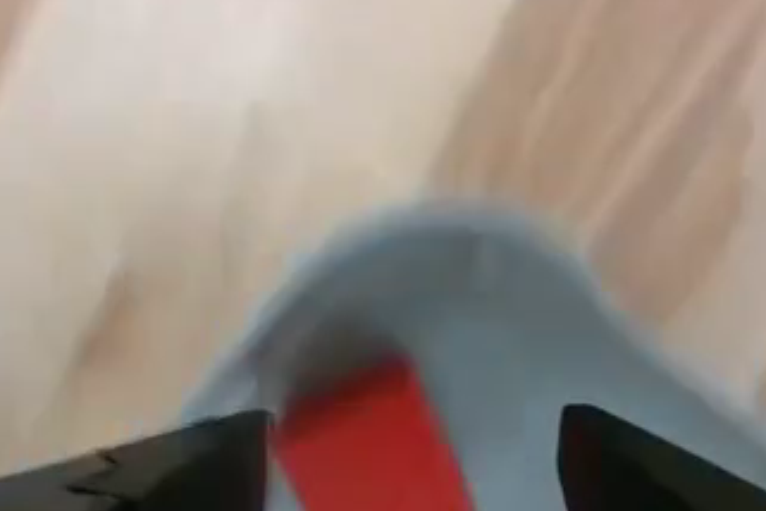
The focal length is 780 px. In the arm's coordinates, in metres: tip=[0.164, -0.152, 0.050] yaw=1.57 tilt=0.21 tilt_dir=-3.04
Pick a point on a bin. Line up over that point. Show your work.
Bin: pixel (490, 385)
Going straight down, the gripper lands at: (397, 367)
Error right in the image ≈ 0.022 m
Error up in the image ≈ -0.007 m
Image right, in the arm's axes = (cos(yaw), sin(yaw)) = (cos(1.57), sin(1.57)) = (0.001, 1.000)
Image up, in the arm's axes = (-sin(yaw), cos(yaw)) = (-1.000, 0.001)
Move = error right × image right + error up × image up = 0.022 × (0.001, 1.000) + (-0.007) × (-1.000, 0.001) = (0.007, 0.022) m
Goal = tip + move = (0.164, -0.152) + (0.007, 0.022) = (0.171, -0.130) m
Distance to move = √(0.007² + 0.022²) = 0.023 m
Lined up already (within 0.02 m)? 0.023 ≥ 0.02, so no
